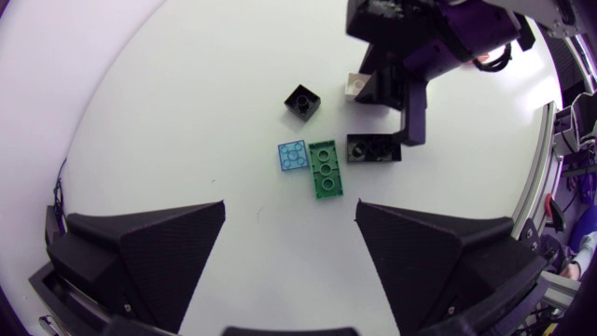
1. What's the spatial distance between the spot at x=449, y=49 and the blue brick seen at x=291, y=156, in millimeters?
191 mm
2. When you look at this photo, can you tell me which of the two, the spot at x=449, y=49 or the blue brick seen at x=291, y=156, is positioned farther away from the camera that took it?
the blue brick seen at x=291, y=156
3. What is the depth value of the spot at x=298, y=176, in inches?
10.0 in
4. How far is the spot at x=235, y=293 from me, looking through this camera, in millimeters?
244 mm
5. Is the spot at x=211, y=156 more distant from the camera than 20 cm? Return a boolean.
true
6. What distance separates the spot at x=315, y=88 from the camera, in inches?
10.5 in
